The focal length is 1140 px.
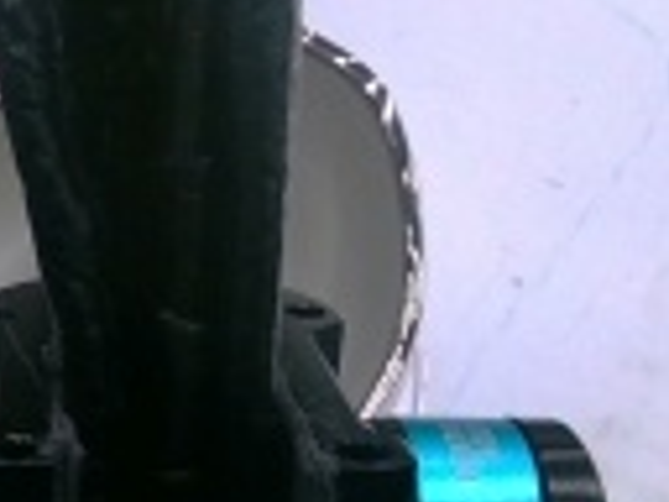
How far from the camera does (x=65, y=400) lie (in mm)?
88

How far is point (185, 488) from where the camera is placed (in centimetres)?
8.9

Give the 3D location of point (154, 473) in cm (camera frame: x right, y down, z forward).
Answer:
(-1.4, 1.7, 8.8)

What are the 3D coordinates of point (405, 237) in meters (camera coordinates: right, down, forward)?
(0.013, -0.002, 0.247)

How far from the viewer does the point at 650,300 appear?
1.095 ft

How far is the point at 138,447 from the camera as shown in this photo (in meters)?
0.088

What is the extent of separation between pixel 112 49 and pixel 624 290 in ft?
0.888

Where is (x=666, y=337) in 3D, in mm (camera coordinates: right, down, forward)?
(83, 24, 327)

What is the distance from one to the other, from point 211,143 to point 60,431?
2.5 centimetres

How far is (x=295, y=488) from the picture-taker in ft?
0.278

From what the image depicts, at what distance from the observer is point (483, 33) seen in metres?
0.393

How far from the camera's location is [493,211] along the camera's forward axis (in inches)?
13.74

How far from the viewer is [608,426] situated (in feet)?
1.013

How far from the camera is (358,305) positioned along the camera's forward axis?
253 millimetres
